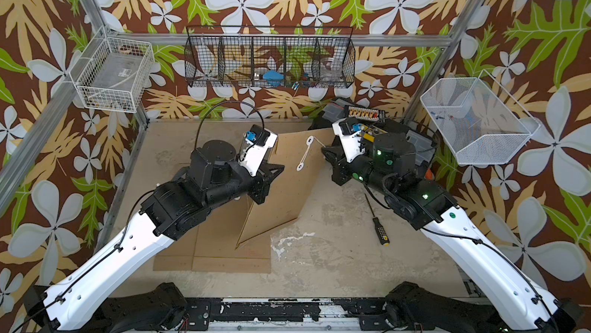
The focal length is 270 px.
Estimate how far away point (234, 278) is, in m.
0.830
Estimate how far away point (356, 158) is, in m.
0.596
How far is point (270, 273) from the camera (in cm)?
83.2
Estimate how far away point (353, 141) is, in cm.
58.8
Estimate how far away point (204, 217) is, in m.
0.461
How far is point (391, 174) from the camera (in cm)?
49.9
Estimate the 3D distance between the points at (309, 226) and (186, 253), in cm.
40.8
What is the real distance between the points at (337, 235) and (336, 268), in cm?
10.5
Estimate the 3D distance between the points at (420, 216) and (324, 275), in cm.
45.3
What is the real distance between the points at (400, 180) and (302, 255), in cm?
47.5
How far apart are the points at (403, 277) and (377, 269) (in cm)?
7.5
